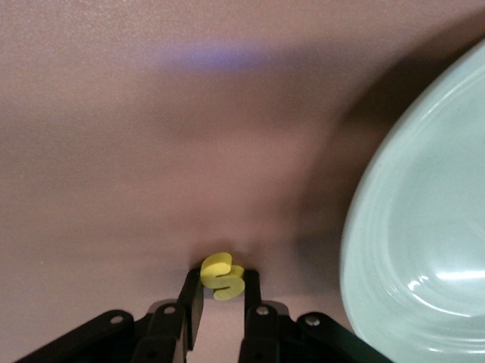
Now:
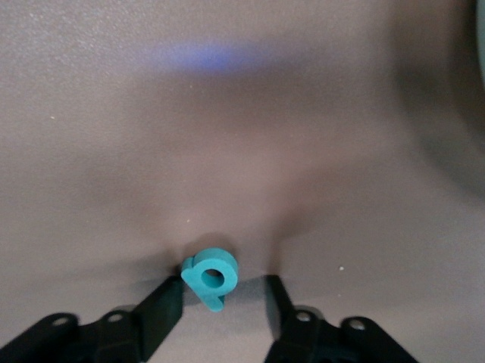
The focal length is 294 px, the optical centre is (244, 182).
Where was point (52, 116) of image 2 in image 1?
[41, 262]
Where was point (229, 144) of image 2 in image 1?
[173, 293]
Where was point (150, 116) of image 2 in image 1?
[115, 270]
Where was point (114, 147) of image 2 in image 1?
[86, 285]
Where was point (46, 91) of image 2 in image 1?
[38, 247]
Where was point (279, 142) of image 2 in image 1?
[210, 296]
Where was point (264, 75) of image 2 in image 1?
[202, 257]
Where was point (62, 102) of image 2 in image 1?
[49, 255]
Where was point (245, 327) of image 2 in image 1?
out of view
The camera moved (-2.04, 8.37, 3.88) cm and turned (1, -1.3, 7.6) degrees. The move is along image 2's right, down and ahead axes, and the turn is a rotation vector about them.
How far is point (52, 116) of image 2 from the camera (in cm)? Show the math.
In image 1: (41, 262)
Lens distortion: small
With the camera's turn undone = (41, 262) rotated by (-1, 1.3, -7.6) degrees = (62, 292)
Parallax in y = 292 - 116 = 176 px
Pixels from centre = 292 - 182 = 110 px
Depth = (focal length · move down - pixels from centre · move ahead) / parallax = (294 · 8.37 - 110 · 3.88) / 176 = (2460.78 - 426.8) / 176 = 2033.98 / 176 = 11.6 cm
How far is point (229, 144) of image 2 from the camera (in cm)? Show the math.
In image 1: (173, 293)
Lens distortion: small
With the camera's turn undone = (173, 293) rotated by (-1, 1.3, -7.6) degrees = (195, 306)
Parallax in y = 306 - 144 = 162 px
Pixels from centre = 306 - 182 = 124 px
Depth = (focal length · move down - pixels from centre · move ahead) / parallax = (294 · 8.37 - 124 · 3.88) / 162 = (2460.78 - 481.12) / 162 = 1979.66 / 162 = 12.2 cm
